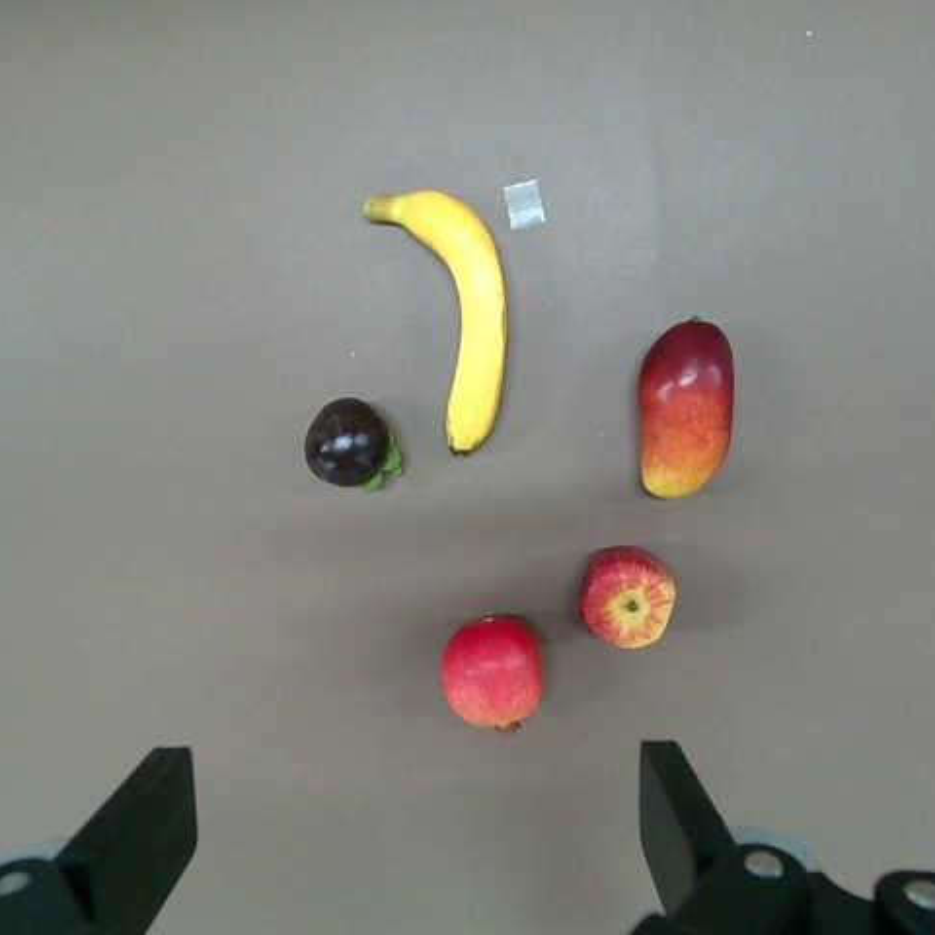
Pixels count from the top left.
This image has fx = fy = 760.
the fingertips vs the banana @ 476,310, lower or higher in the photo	Lower.
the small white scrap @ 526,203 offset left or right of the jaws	Right: 50mm.
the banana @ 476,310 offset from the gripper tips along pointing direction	361mm.
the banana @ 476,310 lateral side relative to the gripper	Right.
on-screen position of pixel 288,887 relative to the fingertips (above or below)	Below.
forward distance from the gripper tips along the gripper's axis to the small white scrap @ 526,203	386mm.
